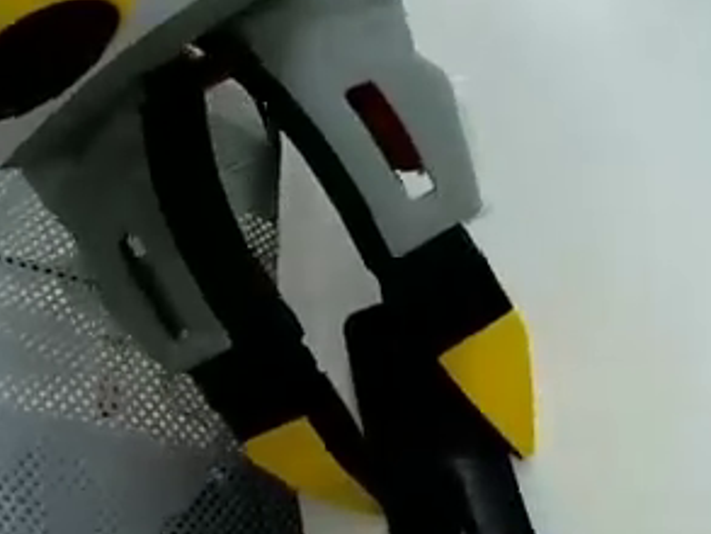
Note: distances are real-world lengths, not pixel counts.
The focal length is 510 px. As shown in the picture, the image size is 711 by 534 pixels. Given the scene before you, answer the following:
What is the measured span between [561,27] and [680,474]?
0.662 ft

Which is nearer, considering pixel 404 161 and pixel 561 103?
pixel 404 161

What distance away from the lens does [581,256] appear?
0.511 feet

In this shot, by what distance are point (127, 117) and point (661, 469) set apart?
15.9 centimetres

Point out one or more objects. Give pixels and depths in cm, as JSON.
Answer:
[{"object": "remote", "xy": [447, 489], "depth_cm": 13.4}]

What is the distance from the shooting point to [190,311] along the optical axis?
11.7 centimetres

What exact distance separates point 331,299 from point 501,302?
3.43 inches

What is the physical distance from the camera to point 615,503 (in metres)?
0.12

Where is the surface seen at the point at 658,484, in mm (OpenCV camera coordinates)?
(80, 61, 114)

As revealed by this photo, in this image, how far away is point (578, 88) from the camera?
0.624ft

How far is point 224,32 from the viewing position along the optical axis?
0.293ft

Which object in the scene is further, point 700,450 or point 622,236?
point 622,236

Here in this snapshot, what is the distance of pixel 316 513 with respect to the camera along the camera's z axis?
0.508 ft

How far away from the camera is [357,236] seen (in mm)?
112

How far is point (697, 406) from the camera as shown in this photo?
4.65 inches

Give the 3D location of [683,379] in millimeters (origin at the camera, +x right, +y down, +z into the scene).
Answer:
(93, 33, 124)

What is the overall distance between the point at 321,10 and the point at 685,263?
13.2 centimetres

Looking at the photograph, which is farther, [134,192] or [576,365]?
[576,365]
